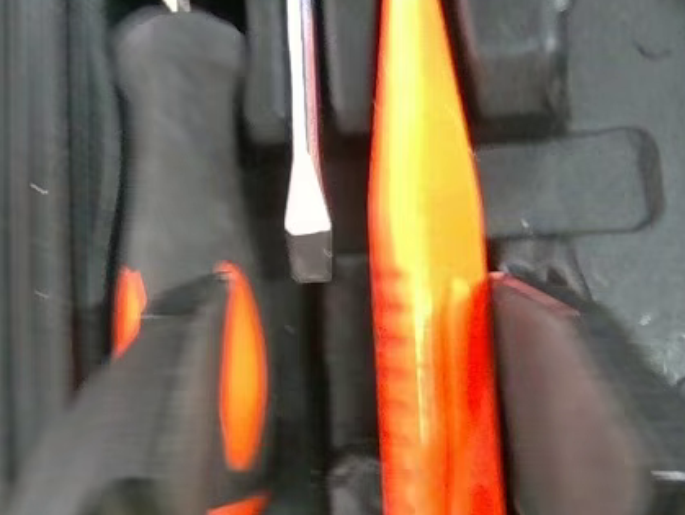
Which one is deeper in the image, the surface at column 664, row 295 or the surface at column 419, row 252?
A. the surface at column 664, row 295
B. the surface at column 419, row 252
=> A.
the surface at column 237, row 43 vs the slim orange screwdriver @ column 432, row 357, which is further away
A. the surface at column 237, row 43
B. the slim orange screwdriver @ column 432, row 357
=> A.
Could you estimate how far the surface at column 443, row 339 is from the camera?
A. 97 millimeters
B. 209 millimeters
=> A.
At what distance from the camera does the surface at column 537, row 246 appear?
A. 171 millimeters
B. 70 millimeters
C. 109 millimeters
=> C.
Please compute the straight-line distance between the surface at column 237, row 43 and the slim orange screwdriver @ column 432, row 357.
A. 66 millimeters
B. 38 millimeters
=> A.
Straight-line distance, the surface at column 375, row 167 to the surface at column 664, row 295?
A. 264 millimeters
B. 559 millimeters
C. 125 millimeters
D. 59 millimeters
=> D.
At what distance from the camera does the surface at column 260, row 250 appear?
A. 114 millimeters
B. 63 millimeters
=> A.
